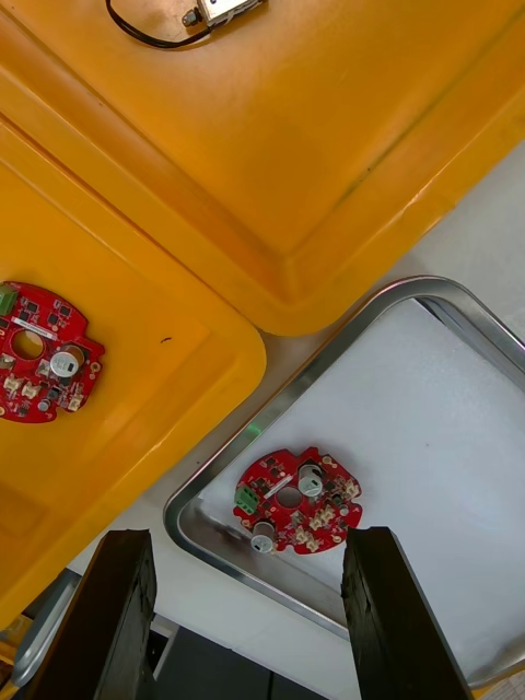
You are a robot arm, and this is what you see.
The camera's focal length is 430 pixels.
How far back from the lens is the metal tray at x=360, y=328? Roughly is fine. 236 millimeters
What depth does the camera see the round red circuit board at x=299, y=514 at? Roughly is fine. 314 millimeters
